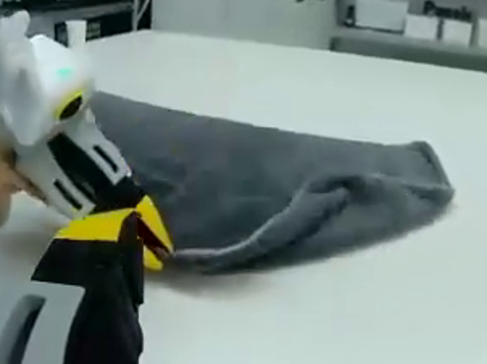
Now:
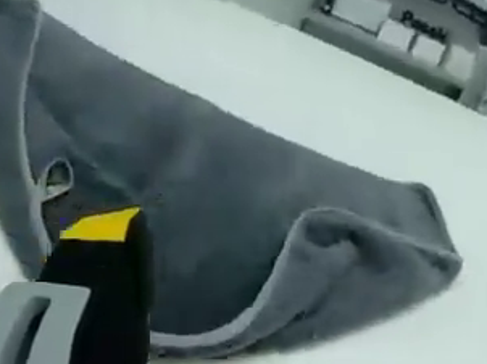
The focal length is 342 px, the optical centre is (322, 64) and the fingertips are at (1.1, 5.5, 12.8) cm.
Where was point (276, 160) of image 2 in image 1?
[284, 148]
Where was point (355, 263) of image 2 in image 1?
[346, 201]
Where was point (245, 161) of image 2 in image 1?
[257, 154]
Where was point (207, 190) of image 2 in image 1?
[227, 176]
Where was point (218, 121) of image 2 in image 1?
[236, 131]
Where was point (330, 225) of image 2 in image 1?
[326, 180]
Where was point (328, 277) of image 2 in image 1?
[321, 214]
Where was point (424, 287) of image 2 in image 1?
[413, 214]
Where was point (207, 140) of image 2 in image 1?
[227, 146]
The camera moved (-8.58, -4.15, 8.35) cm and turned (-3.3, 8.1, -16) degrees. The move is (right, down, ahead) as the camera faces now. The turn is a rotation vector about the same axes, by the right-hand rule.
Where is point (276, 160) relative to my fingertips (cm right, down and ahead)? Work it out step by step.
Same point in image 1: (284, 148)
Lens distortion: small
With the camera's turn undone = (284, 148) rotated by (3.3, -8.1, 16) degrees = (216, 109)
Disparity in x = 216 − 276 = -60 px
Pixels from centre = 216 − 322 = -106 px
Depth = (focal length × move right − pixels from centre × move ahead) / disparity = (342 × (-8.58) − (-106) × 8.35) / (-60) = (-2934.36 − (-885.1)) / (-60) = -2049.26 / (-60) = 34.2 cm
Right of the camera ≈ -4.7 cm
Down from the camera ≈ 9.9 cm
From the fingertips = (right, down, depth) − fingertips = (-4.7, 9.9, 34.2) − (1.1, 5.5, 12.8) = (-5.8, 4.4, 21.4) cm
Between the fingers? no
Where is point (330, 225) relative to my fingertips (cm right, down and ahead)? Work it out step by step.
Same point in image 1: (326, 180)
Lens distortion: large, but it mostly cancels out here
With the camera's turn undone = (326, 180) rotated by (3.3, -8.1, 16) degrees = (249, 150)
Disparity in x = 249 − 330 = -81 px
Pixels from centre = 249 − 322 = -73 px
Depth = (focal length × move right − pixels from centre × move ahead) / disparity = (342 × (-8.58) − (-73) × 8.35) / (-81) = (-2934.36 − (-609.55)) / (-81) = -2324.81 / (-81) = 28.7 cm
Right of the camera ≈ 0.8 cm
Down from the camera ≈ 14.7 cm
From the fingertips = (right, down, depth) − fingertips = (0.8, 14.7, 28.7) − (1.1, 5.5, 12.8) = (-0.3, 9.2, 15.9) cm
Between the fingers? no
